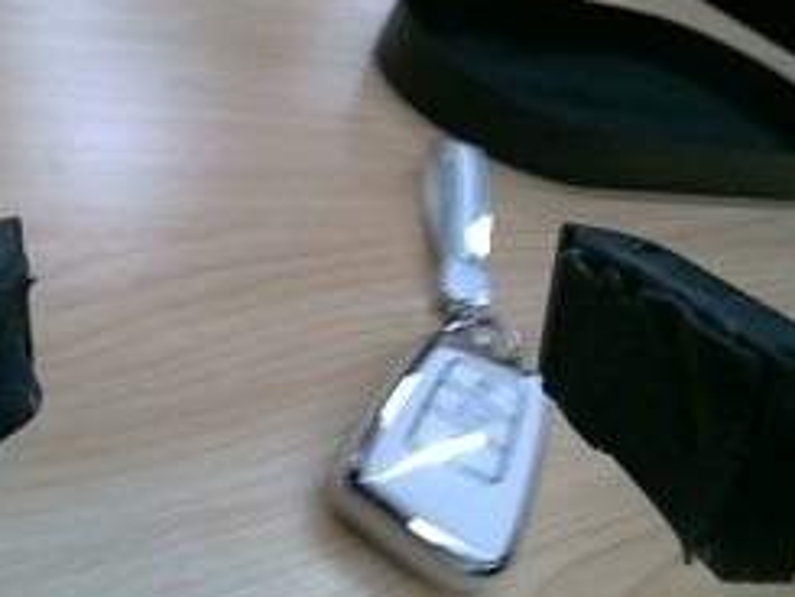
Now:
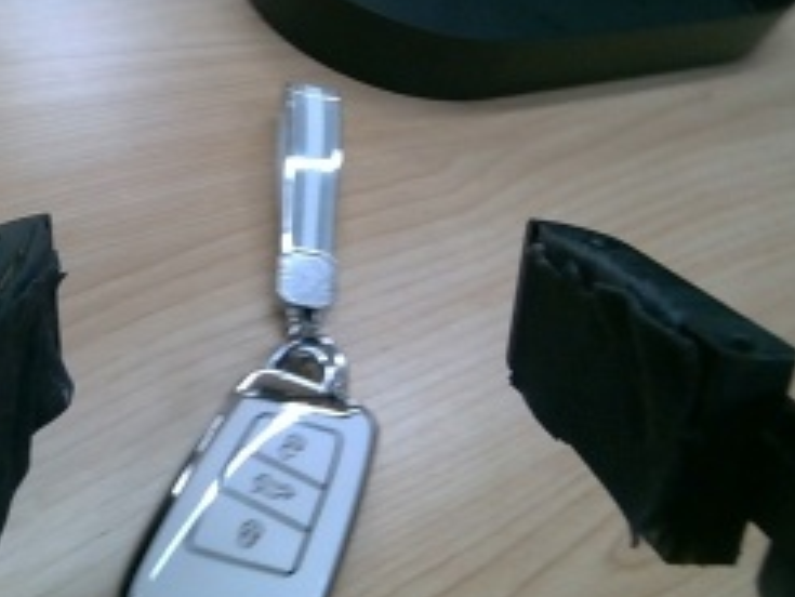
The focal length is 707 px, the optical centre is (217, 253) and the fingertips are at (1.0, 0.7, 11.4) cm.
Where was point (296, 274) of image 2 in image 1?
[463, 274]
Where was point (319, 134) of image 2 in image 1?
[471, 175]
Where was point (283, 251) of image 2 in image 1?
[449, 255]
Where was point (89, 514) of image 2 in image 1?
[290, 432]
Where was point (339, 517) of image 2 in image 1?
[529, 447]
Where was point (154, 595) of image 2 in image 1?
[382, 479]
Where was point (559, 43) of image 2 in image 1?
[659, 145]
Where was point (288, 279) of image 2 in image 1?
[457, 277]
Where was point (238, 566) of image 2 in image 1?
[451, 470]
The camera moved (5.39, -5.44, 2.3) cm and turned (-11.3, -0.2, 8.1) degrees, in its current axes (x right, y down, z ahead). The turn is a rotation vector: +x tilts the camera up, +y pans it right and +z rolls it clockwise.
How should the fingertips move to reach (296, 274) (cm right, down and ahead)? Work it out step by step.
Same point in image 1: (463, 274)
Lens distortion: small
Corrected for the turn = (463, 274) rotated by (11.3, 0.2, -8.1) degrees = (461, 98)
Shift in y = 98 - 274 = -176 px
Pixels from centre = 98 - 253 = -155 px
Depth = (focal length * move down - pixels from centre * move ahead) / shift = (707 * (-5.44) - (-155) * 2.3) / (-176) = (-3846.08 - (-356.5)) / (-176) = -3489.58 / (-176) = 19.8 cm
Right of the camera = (x - centre x) * depth / focal length = (296 - 217) * 19.8 / 707 = 2.2 cm
Down from the camera = (y - centre y) * depth / focal length = (274 - 253) * 19.8 / 707 = 0.6 cm
From the fingertips = (right, down, depth) - fingertips = (2.2, 0.6, 19.8) - (1.0, 0.7, 11.4) = (1.2, -0.1, 8.4) cm
Between the fingers? no
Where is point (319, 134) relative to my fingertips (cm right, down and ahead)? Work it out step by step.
Same point in image 1: (471, 175)
Lens distortion: small
Corrected for the turn = (471, 175) rotated by (11.3, 0.2, -8.1) degrees = (462, -9)
Shift in x = 462 - 319 = 143 px
Pixels from centre = 462 - 217 = 245 px
Depth = (focal length * move right - pixels from centre * move ahead) / shift = (707 * 5.39 - 245 * 2.3) / 143 = (3810.73 - 563.5) / 143 = 3247.23 / 143 = 22.7 cm
Right of the camera = (x - centre x) * depth / focal length = (319 - 217) * 22.7 / 707 = 3.3 cm
Down from the camera = (y - centre y) * depth / focal length = (134 - 253) * 22.7 / 707 = -3.8 cm
From the fingertips = (right, down, depth) - fingertips = (3.3, -3.8, 22.7) - (1.0, 0.7, 11.4) = (2.3, -4.5, 11.3) cm
Between the fingers? no
